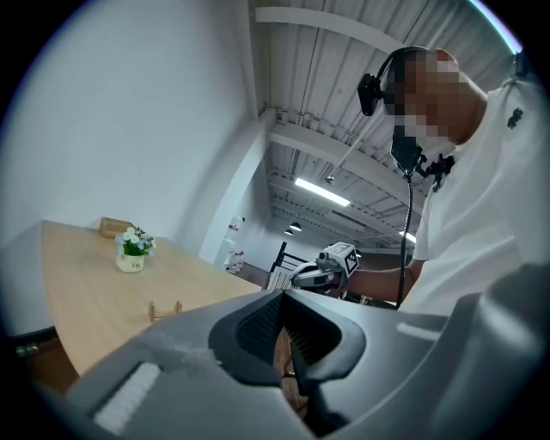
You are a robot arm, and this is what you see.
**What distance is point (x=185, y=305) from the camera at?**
0.39 m

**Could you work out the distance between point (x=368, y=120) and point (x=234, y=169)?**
1.78 m

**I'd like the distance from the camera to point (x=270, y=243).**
4.14 m

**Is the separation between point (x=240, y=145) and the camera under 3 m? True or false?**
true

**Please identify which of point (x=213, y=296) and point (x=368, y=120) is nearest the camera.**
point (x=213, y=296)

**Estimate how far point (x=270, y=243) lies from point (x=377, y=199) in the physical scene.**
3.19 m

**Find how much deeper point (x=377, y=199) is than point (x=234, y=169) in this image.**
0.96 m

